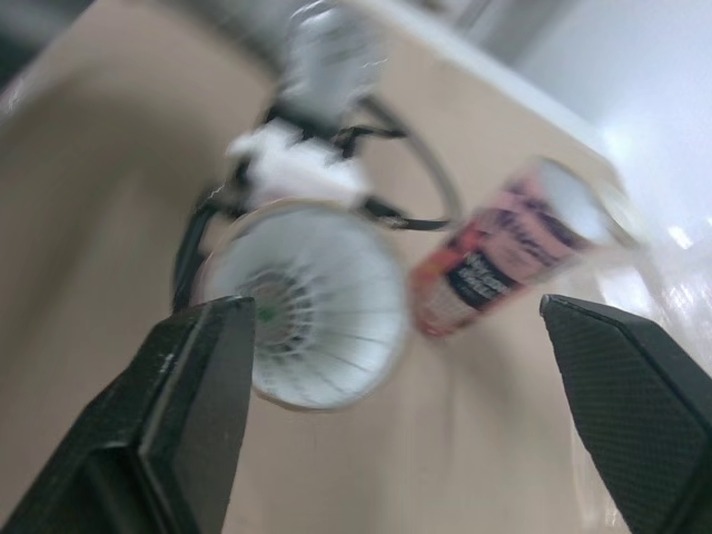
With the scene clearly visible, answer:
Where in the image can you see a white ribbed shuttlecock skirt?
[317,306]

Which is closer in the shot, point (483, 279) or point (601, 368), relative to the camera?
point (601, 368)

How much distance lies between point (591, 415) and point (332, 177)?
0.16 meters

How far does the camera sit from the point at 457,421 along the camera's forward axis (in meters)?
0.33

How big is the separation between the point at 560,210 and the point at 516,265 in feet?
0.14

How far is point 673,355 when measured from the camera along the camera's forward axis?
0.07 metres

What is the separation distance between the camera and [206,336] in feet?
0.24

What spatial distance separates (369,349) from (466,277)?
152 millimetres

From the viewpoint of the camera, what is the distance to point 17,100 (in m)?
0.28

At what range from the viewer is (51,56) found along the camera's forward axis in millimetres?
313

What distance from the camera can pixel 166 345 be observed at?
0.07 meters

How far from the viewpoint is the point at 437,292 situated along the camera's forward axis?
1.093ft

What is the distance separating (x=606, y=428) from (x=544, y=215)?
20.9 centimetres

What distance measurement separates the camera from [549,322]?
10.2 centimetres

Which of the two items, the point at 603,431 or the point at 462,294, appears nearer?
the point at 603,431

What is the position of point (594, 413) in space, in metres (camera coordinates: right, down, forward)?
(0.045, 0.028, 0.082)

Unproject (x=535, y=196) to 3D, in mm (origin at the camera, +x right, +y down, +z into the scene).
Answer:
(111, -44, 272)

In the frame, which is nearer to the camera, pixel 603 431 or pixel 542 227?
pixel 603 431
